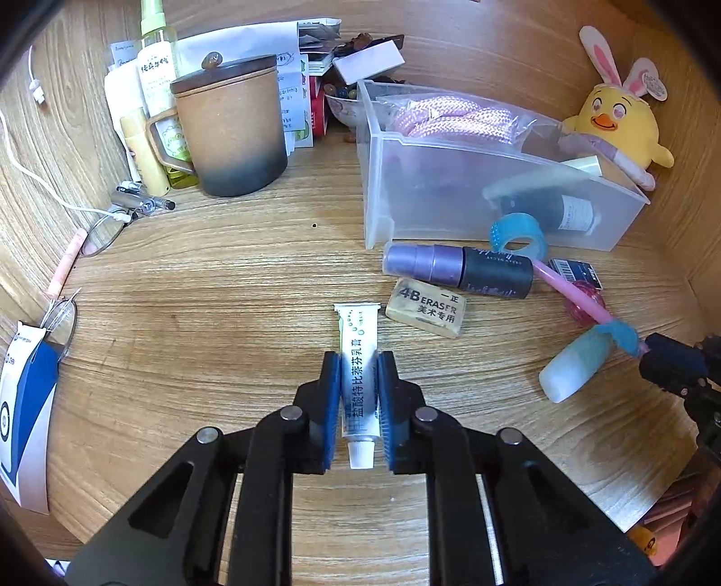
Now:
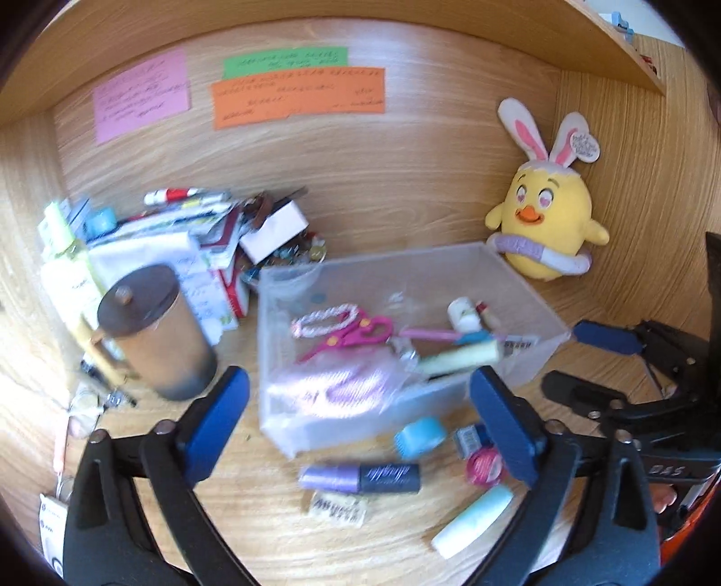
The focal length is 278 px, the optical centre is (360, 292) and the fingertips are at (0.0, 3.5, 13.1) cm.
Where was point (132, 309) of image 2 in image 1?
[217, 70]
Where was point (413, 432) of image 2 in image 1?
[515, 221]
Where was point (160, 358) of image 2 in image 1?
[234, 118]
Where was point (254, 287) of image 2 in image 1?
[341, 107]
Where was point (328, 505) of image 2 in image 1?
[416, 297]
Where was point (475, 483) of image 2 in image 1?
[578, 315]
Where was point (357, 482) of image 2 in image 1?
[460, 265]
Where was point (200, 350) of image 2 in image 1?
[277, 134]
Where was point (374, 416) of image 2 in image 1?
[482, 189]
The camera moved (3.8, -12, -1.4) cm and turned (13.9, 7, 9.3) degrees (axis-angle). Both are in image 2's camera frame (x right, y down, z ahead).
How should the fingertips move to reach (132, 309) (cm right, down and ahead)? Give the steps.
In image 1: (217, 70)
Lens distortion: too large to triangulate
Depth ~ 16.2 cm
Right of the camera ~ -17.8 cm
Down from the camera ~ 1.3 cm
From the fingertips = (right, down, depth) - fingertips = (-17.8, 1.3, 16.2) - (0.0, 3.5, 13.1) = (-17.8, -2.2, 3.1) cm
Would closing now pinch that exact spot? no
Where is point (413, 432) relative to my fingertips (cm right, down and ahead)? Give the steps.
In image 1: (515, 221)
Lens distortion: too large to triangulate
Depth ~ 17.8 cm
Right of the camera ~ 3.8 cm
Down from the camera ~ 10.1 cm
From the fingertips = (right, down, depth) - fingertips = (3.8, 10.1, 17.8) - (0.0, 3.5, 13.1) = (3.8, 6.6, 4.7) cm
Would closing now pinch that exact spot? no
